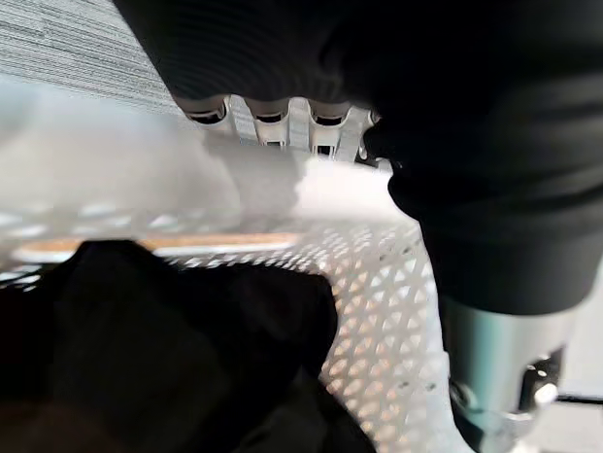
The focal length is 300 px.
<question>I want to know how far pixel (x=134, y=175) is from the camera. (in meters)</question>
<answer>0.089 m</answer>
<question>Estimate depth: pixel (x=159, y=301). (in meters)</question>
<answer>0.106 m</answer>
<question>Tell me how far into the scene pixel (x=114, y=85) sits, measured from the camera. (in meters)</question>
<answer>0.585 m</answer>
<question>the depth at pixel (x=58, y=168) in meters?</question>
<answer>0.080 m</answer>
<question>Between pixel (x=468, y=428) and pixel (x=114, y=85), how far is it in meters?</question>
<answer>0.713 m</answer>
